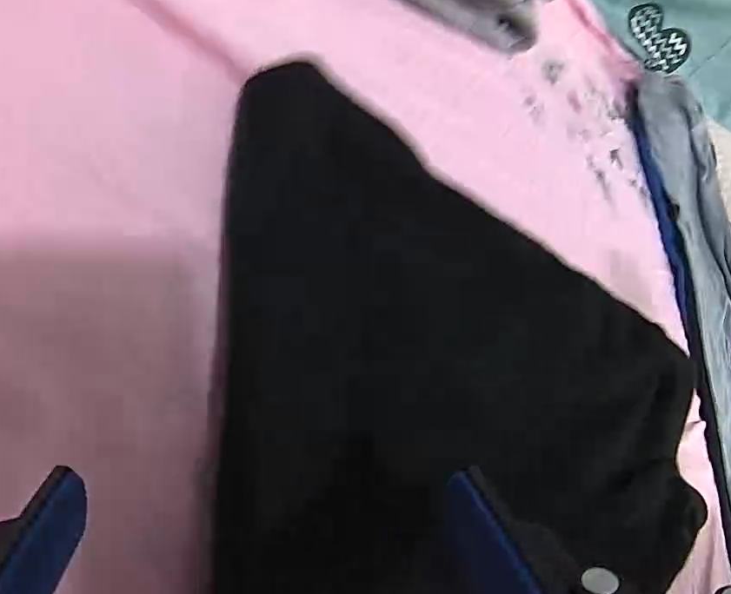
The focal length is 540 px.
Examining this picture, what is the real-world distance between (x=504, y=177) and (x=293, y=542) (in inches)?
11.00

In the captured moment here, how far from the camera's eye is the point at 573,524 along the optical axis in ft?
0.686

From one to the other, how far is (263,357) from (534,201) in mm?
264

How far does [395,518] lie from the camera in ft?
0.518

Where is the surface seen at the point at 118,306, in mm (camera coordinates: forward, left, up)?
(154, 77, -2)

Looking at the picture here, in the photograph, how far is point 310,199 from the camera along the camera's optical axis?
0.199 metres

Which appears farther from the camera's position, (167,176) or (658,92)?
(658,92)

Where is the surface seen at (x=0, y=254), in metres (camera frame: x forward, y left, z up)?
(0.134, 0.109, 0.015)

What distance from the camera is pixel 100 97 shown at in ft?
0.585

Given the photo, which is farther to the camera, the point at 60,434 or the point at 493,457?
the point at 493,457

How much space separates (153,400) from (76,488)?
0.059 metres

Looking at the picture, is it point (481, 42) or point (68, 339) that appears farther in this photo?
point (481, 42)

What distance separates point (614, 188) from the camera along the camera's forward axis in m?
0.492

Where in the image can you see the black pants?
(402, 403)

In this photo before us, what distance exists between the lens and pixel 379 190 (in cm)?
21.7

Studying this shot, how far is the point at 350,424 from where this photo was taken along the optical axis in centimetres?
16.7

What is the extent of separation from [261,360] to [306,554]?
6.1 cm

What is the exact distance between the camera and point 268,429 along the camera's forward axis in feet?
0.501
